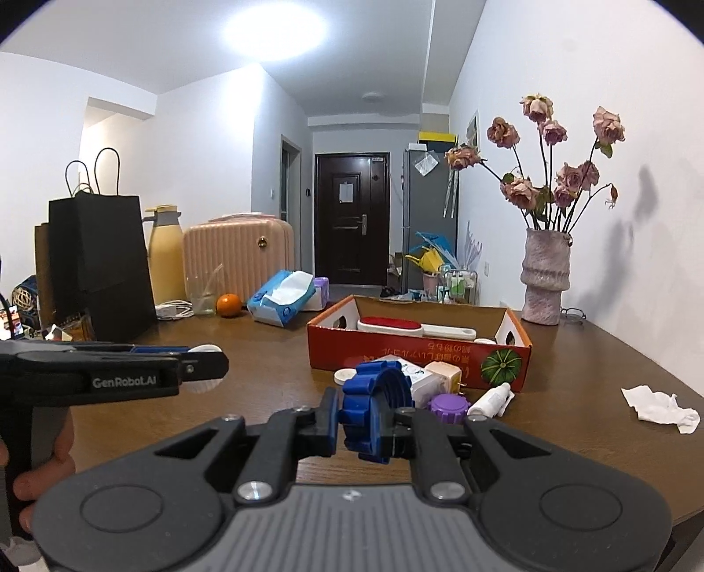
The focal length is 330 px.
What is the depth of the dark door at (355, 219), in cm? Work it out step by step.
Actual size: about 116.1 cm
Edges: (316, 219), (389, 219)
Size in the image = 389 - 316 = 73 px
Depth = focal length * actual size / size in the image = 330 * 116.1 / 73 = 524.8 cm
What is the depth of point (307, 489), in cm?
5.6
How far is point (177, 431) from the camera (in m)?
0.325
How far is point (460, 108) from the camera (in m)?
2.592
